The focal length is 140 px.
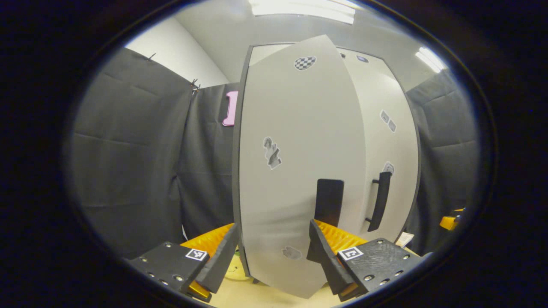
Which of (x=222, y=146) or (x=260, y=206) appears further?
(x=222, y=146)

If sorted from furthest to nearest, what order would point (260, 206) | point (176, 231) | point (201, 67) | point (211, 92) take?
point (201, 67) > point (211, 92) > point (176, 231) > point (260, 206)

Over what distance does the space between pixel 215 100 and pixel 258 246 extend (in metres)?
1.139

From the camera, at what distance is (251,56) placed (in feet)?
1.177

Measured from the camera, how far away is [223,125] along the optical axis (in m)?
0.930

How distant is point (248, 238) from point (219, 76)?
2.839 metres

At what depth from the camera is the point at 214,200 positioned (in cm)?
82.1

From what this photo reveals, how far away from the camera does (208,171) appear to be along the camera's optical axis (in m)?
0.855

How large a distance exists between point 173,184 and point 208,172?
11.71 inches

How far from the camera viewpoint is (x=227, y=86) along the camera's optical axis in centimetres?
100.1

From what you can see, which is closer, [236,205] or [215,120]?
[236,205]

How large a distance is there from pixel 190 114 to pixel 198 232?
1079mm

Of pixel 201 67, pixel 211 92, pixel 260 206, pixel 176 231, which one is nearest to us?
pixel 260 206

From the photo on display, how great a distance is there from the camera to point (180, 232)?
26.49 inches

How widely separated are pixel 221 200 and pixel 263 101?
0.796 metres

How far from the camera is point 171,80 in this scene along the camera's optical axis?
71.0cm

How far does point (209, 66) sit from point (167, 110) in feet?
5.639

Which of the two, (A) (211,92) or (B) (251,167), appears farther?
(A) (211,92)

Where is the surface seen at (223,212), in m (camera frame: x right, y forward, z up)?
(-0.341, 0.813, -0.444)

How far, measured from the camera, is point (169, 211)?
65.6 centimetres

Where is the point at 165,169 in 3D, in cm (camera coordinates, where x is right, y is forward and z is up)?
(-73.5, 71.4, -11.2)

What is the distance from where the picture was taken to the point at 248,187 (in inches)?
11.85

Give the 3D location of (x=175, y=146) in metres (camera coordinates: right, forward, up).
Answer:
(-0.728, 0.826, 0.076)
